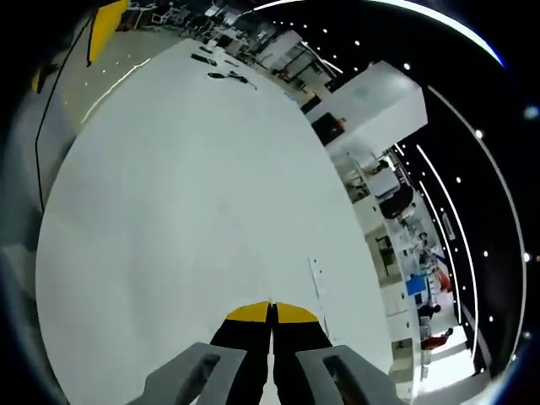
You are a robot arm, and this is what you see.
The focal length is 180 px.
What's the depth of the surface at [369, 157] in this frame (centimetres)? ~214.5 centimetres
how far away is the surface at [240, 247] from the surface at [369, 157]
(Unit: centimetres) ~249.8 centimetres
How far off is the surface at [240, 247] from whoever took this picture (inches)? ~12.9 inches
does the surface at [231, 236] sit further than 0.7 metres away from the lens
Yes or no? No
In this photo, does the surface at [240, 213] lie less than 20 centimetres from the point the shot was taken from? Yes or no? No
